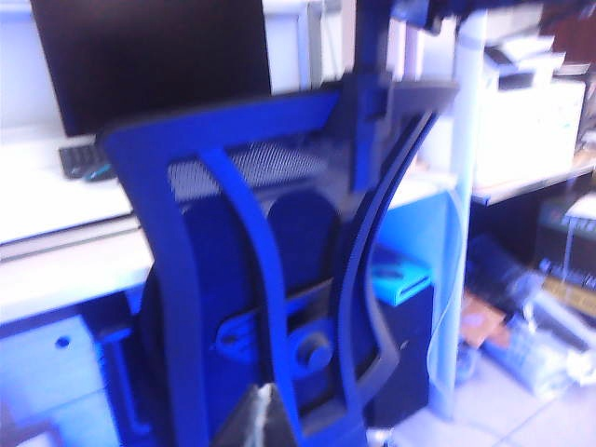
If you measured from the camera, would pixel (461, 74) or pixel (115, 96) be closer? Answer: Pixel (461, 74) is the nearer one.
does the camera sit more than 40 cm from pixel (23, 182)
(Y/N) Answer: Y
Depth reading at pixel (374, 378) in cm? Answer: Maybe 83.3 cm.
Depth reading at pixel (195, 294) in cm? Answer: It's roughly 53.0 cm from the lens.
Roughly how far is pixel (461, 74) from pixel (544, 365) in the actual scene in cm? Answer: Around 93.6 cm, point to point.
What is the Euclidean distance between pixel (195, 294) and pixel (115, 96) in cm? Answer: Best guess: 78.6 cm.
At what distance from the camera does pixel (101, 328) appear in cm? Answer: Approximately 71.4 cm.
